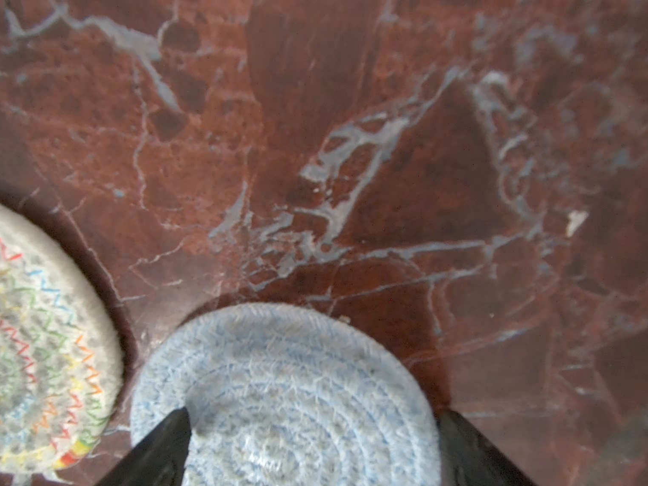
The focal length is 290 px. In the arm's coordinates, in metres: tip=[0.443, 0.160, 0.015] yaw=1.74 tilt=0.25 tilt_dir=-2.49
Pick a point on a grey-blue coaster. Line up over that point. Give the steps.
Grey-blue coaster: pixel (287, 400)
Where the gripper would land: (312, 423)
Gap right in the image ≈ -0.008 m
Gap up in the image ≈ 0.008 m
Image right, in the arm's axes = (cos(yaw), sin(yaw)) = (cos(1.74), sin(1.74)) = (-0.168, 0.986)
Image up, in the arm's axes = (-sin(yaw), cos(yaw)) = (-0.986, -0.168)
Move = gap right · image right + gap up · image up = -0.008 · (-0.168, 0.986) + 0.008 · (-0.986, -0.168) = (-0.007, -0.009) m
New position = tip + move = (0.443, 0.160) + (-0.007, -0.009) = (0.436, 0.151) m
Distance to move = √((-0.007)² + (-0.009)²) = 0.011 m
Already lined up (within 0.02 m)? 0.011 < 0.02, so yes
